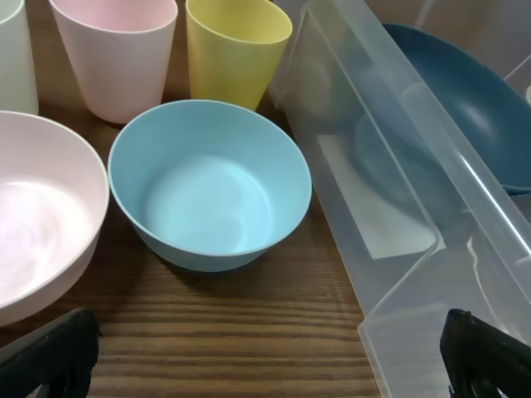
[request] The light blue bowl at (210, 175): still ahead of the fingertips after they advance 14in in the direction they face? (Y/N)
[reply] N
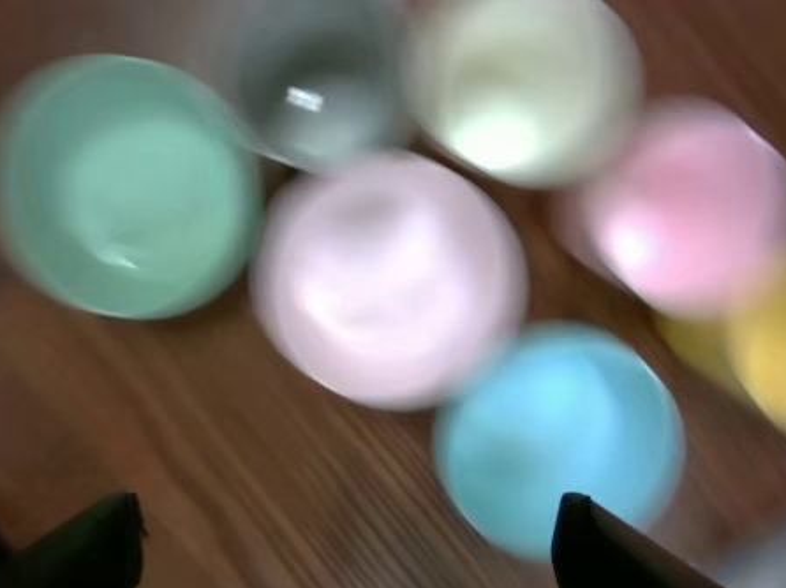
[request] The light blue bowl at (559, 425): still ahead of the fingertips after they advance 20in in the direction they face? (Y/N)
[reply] N
